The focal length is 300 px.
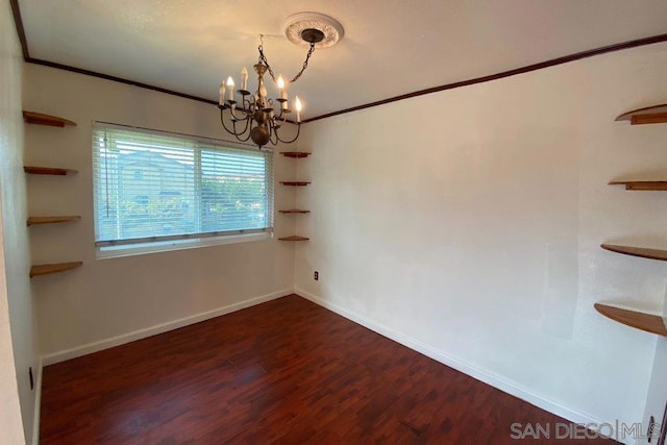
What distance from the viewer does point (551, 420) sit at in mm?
1986

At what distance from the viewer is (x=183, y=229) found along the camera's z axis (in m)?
3.07

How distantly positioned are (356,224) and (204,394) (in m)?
2.05

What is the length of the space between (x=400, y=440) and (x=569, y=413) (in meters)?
1.18

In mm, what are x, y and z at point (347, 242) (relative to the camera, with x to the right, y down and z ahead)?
(161, 227, 3432)

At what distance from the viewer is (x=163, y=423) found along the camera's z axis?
6.06 feet

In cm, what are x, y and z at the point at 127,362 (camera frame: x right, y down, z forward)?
(-169, 115, 246)

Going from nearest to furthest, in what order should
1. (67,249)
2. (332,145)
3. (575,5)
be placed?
1. (575,5)
2. (67,249)
3. (332,145)

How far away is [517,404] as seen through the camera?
212cm

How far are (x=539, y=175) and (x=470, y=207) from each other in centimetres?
51

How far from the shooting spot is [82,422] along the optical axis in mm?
1824

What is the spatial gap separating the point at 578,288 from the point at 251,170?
10.6 feet

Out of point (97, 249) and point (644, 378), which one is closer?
point (644, 378)

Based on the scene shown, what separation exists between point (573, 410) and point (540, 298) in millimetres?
730

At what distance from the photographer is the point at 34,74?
218cm

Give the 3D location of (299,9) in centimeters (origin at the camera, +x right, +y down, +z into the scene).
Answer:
(-17, -107, 151)

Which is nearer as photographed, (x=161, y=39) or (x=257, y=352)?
(x=161, y=39)

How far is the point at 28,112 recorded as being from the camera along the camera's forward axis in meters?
2.05

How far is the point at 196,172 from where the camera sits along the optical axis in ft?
10.2

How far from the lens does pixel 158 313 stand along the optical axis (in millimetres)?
2938

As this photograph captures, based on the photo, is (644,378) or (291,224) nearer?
(644,378)

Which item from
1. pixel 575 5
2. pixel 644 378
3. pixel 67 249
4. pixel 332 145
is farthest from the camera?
pixel 332 145

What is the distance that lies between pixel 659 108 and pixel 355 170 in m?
2.25
